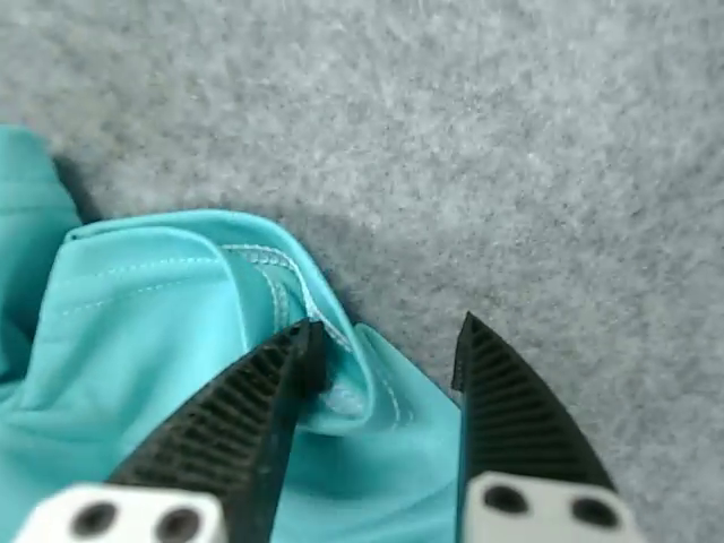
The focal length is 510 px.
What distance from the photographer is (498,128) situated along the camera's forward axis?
0.399 ft

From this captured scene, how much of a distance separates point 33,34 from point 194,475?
0.113 meters

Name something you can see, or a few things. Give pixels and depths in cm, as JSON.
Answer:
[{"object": "teal shirt", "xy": [147, 328], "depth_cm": 13.1}]

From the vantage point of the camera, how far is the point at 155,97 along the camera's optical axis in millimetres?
127

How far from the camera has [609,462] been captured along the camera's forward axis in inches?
5.49

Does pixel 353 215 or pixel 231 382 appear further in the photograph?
pixel 353 215

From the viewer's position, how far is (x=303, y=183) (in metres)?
0.128

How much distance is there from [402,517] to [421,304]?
0.057 m

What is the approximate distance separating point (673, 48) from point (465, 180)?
2.11 inches

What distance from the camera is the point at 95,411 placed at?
5.15 inches

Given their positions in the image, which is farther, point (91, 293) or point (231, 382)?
point (91, 293)

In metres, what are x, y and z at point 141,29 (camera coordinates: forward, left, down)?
(0.124, 0.051, -0.056)

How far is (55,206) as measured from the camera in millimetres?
121

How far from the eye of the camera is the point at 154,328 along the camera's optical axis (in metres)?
0.131

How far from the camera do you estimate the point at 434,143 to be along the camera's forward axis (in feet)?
0.406

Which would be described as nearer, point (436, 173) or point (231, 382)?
point (231, 382)

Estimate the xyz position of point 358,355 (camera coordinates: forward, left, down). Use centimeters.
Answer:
(12.5, -0.1, 2.2)

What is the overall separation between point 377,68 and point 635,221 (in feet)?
0.235
